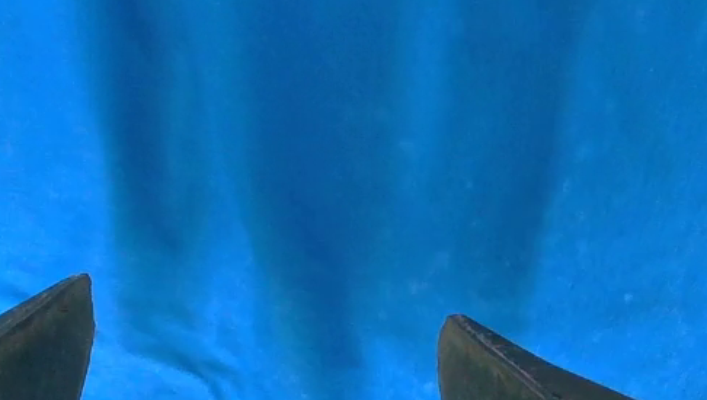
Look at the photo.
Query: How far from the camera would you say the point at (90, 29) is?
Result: 154 millimeters.
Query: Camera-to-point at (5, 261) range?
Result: 181 millimeters.
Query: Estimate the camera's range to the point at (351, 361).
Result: 181 millimeters.
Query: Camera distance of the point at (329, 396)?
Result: 186 millimeters.
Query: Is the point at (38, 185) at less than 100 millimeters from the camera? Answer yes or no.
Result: No.
